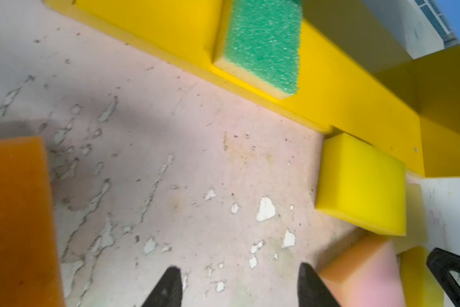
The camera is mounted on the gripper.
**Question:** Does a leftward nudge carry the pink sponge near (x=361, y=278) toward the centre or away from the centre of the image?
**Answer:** Toward the centre

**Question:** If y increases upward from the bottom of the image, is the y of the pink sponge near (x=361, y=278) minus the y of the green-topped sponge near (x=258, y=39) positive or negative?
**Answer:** Negative

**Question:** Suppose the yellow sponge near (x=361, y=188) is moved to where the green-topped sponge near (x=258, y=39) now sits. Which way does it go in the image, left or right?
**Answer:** Left

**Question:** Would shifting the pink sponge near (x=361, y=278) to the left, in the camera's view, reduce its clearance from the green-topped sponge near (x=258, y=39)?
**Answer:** Yes

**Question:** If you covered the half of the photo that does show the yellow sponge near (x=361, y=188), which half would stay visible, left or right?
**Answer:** Left

